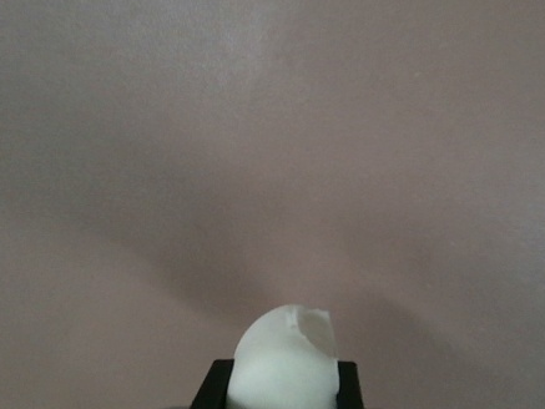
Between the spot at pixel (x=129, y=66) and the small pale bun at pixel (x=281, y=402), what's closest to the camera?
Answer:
The small pale bun at pixel (x=281, y=402).
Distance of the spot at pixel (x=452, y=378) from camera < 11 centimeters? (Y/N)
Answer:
N.
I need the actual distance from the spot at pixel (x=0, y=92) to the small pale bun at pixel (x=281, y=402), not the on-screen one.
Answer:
21.5 centimeters.
